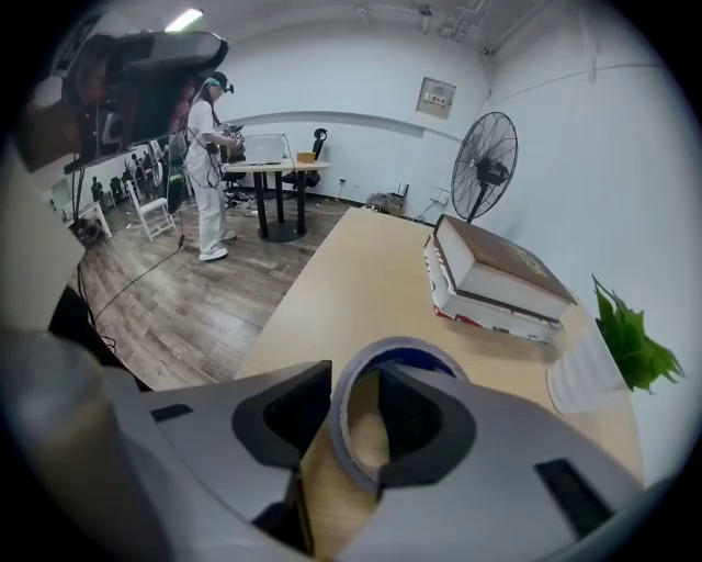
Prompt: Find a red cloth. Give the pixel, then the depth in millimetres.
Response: I can't find the red cloth in this picture.

Prompt: Which lies at a shorter distance from the camera: the surface at (222, 291) or the surface at (372, 244)?
Response: The surface at (372, 244) is nearer.

Prompt: At which pixel can you see a brown book, and how far away, in millimetres?
Response: (494, 269), 141 mm

Prompt: Estimate the distance from the camera to the surface at (394, 306).
Response: Somewhere near 193 mm.

